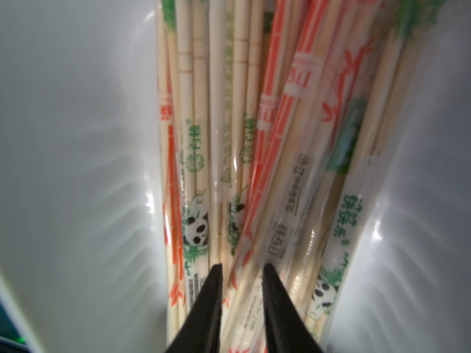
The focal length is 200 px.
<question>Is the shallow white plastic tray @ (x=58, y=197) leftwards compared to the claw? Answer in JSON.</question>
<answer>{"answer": true}</answer>
